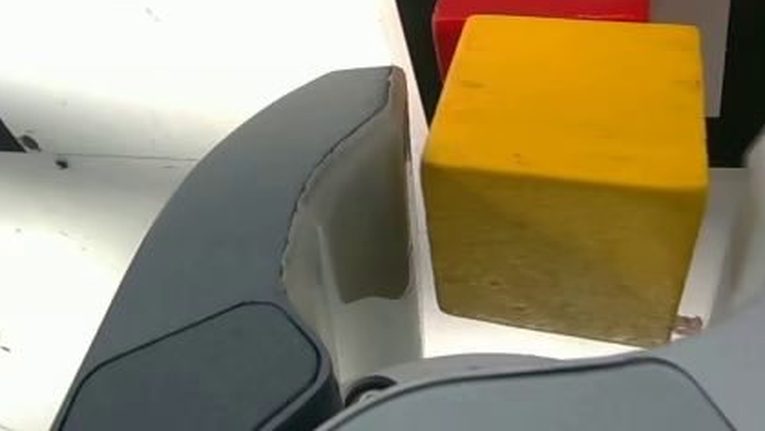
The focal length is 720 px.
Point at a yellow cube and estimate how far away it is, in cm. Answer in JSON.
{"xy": [568, 148], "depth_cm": 10.0}
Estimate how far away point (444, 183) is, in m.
0.10
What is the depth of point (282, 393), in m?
0.07
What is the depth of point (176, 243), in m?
0.08
